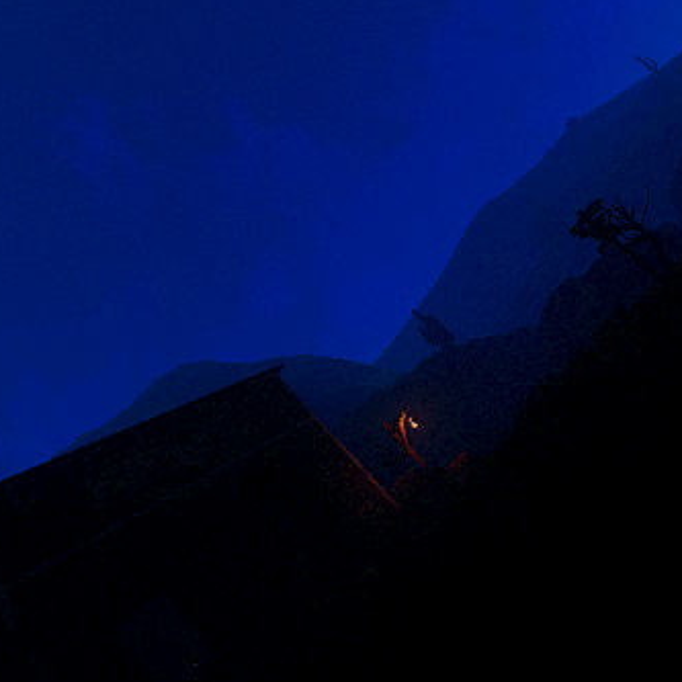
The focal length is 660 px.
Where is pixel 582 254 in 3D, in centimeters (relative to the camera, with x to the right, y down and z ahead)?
(2571, -907, 6643)

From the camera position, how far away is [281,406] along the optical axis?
71.6 feet

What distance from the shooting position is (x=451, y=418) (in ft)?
122

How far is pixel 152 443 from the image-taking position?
18.6 meters

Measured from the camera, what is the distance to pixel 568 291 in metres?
35.2

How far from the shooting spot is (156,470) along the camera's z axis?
1812 centimetres

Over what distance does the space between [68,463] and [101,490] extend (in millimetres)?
1015

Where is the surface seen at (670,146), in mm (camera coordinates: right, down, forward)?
(32496, -19076, 59460)

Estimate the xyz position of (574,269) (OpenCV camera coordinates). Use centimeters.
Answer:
(2504, -761, 6719)

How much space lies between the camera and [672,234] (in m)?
33.1

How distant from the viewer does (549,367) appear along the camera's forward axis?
35841 mm

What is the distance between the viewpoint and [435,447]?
36.3 m

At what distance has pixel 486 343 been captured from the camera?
4402 cm
